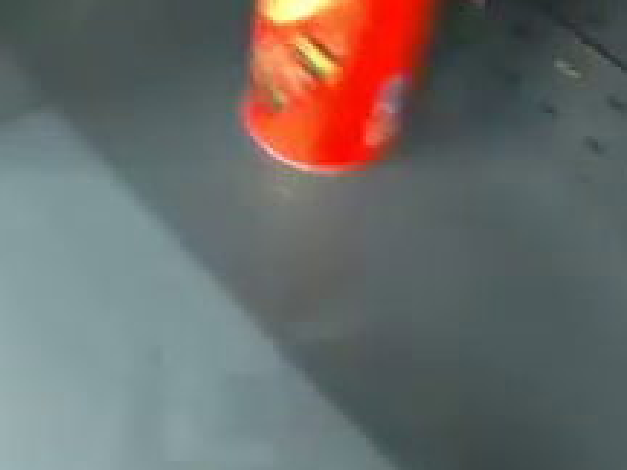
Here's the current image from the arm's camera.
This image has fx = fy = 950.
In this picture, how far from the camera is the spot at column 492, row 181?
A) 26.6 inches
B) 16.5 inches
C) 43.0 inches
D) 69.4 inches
B) 16.5 inches
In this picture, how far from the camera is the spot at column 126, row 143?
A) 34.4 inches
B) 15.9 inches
B) 15.9 inches
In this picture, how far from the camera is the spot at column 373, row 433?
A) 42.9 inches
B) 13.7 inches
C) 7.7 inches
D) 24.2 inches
B) 13.7 inches
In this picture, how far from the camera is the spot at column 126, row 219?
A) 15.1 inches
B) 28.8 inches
A) 15.1 inches
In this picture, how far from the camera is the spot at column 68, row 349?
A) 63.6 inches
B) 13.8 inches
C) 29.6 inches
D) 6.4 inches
B) 13.8 inches
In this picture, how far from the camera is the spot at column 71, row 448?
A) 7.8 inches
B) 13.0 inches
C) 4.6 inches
B) 13.0 inches
